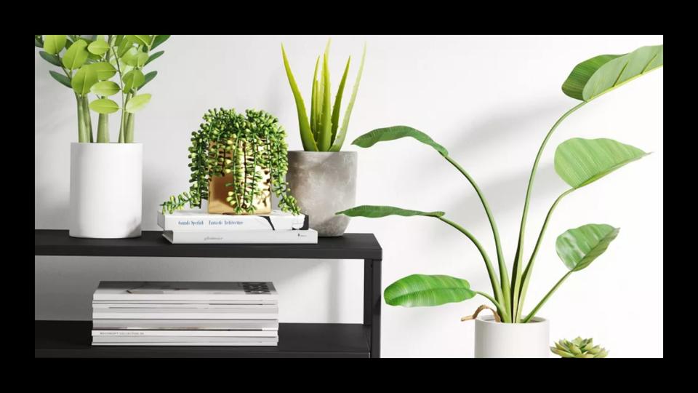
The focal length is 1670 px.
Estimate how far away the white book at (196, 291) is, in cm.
275.5
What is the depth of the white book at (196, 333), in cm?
272.0
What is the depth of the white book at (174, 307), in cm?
272.3
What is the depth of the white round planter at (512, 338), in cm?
280.3
